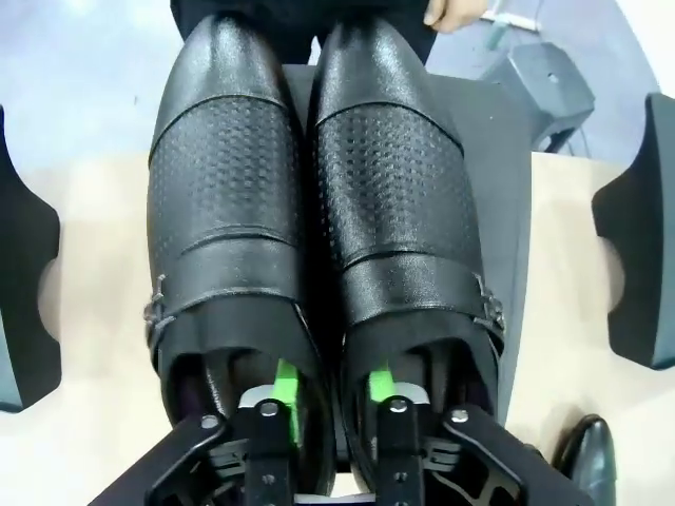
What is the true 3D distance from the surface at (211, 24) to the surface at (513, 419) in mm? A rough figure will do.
375 mm

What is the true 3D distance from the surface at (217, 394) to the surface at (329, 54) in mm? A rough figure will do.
176 mm

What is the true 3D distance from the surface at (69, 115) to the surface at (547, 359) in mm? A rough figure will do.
1689 mm

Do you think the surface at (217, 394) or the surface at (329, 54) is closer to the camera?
the surface at (217, 394)

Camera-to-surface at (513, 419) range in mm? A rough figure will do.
292 mm

